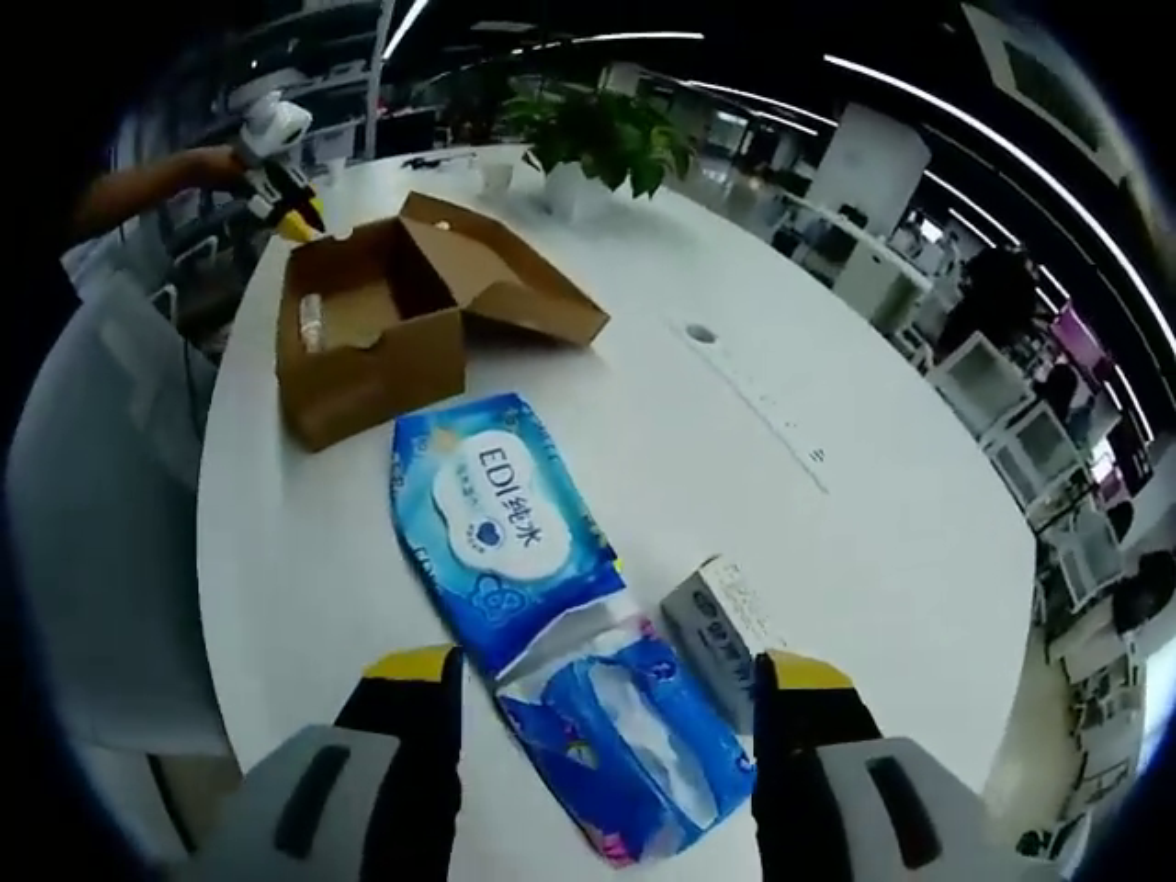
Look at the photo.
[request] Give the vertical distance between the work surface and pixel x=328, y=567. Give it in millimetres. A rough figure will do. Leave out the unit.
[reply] 0
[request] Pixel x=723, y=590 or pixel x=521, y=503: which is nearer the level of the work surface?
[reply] pixel x=521, y=503
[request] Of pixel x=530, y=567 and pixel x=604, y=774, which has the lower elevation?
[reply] pixel x=530, y=567
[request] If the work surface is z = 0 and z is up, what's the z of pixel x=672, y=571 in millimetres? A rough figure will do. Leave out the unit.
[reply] 0
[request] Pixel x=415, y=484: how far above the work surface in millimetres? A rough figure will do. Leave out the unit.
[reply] 31
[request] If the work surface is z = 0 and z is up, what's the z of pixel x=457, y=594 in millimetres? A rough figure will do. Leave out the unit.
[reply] 31
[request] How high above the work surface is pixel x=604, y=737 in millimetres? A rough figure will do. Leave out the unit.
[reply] 64
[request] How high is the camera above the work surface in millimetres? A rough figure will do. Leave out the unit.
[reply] 249
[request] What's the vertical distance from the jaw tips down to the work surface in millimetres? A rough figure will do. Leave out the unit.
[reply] 119
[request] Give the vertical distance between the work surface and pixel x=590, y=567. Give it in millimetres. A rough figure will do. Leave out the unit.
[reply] 33
